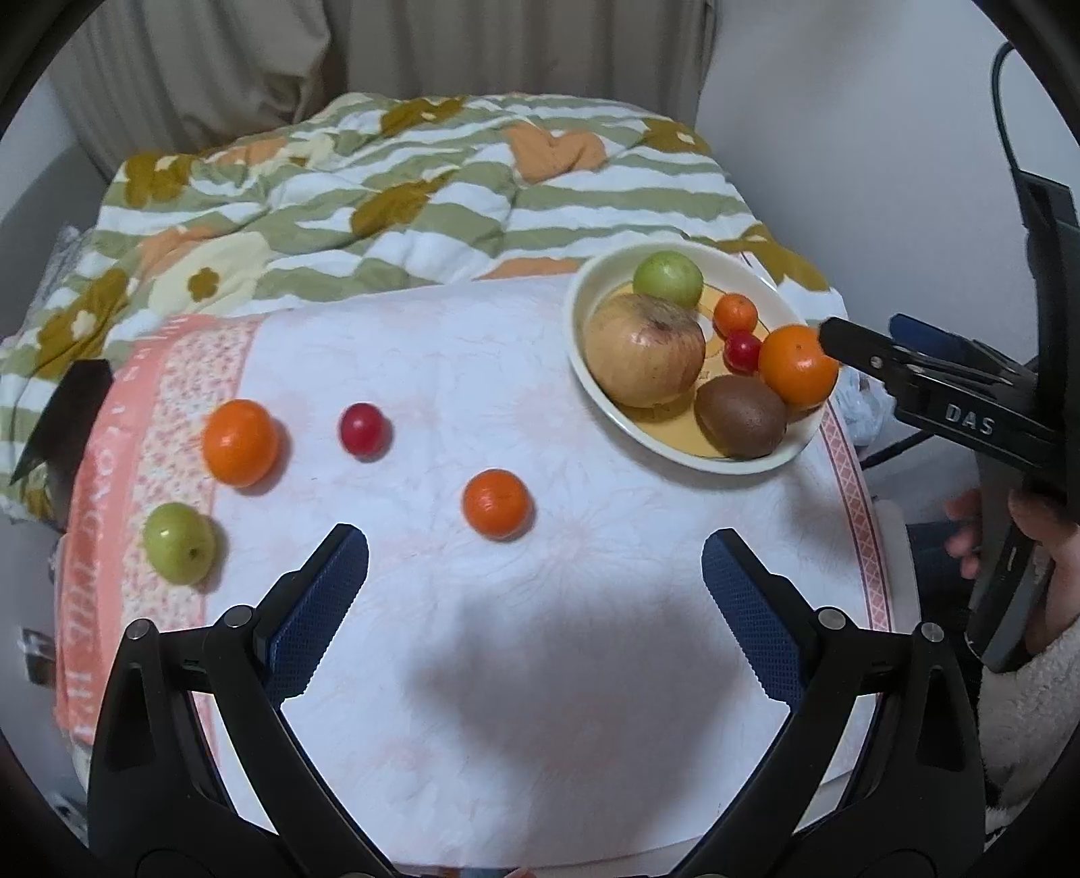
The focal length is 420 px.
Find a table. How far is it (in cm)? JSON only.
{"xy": [541, 710], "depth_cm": 18.3}
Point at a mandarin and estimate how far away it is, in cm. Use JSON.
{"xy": [497, 504], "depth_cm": 21.0}
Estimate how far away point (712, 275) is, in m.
0.319
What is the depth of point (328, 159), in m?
0.750
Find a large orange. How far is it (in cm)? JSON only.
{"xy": [797, 362], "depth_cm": 22.6}
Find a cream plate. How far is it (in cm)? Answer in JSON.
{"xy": [588, 365], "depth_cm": 24.8}
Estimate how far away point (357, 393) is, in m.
0.270
